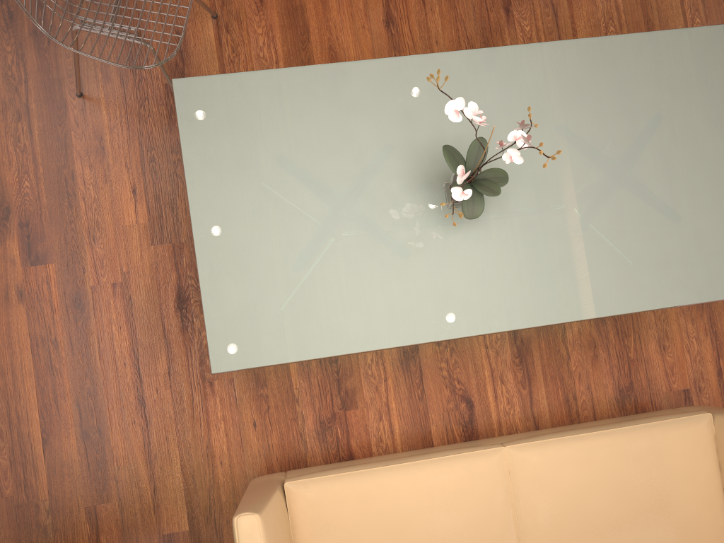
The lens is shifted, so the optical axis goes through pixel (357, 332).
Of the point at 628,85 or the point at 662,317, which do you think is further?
the point at 662,317

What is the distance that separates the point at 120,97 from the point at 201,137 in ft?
2.58

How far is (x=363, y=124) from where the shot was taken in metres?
2.00

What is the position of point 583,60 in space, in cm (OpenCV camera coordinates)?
(76, -91, 208)

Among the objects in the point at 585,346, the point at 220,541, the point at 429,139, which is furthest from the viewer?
the point at 585,346

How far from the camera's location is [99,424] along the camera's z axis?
2407 millimetres

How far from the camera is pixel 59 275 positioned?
243 cm

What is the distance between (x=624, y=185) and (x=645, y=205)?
96mm

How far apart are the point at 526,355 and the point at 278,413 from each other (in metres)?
1.04

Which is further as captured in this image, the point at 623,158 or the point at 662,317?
the point at 662,317

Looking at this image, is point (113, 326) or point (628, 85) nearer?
point (628, 85)

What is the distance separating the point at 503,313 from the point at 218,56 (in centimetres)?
158

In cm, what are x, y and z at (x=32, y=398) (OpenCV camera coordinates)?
(-124, 25, 239)

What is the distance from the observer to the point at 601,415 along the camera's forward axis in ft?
8.49

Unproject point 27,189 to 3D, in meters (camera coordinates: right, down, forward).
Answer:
(-1.29, -0.56, 2.44)

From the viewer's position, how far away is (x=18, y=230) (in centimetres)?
243

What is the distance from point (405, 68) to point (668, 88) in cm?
90

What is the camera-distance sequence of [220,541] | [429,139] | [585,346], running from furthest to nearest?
[585,346]
[220,541]
[429,139]

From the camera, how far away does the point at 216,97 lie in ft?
6.44

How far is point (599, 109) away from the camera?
2075mm

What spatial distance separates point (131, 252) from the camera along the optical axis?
2.46 meters

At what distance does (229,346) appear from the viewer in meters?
1.92

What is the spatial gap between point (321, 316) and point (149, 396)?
35.4 inches
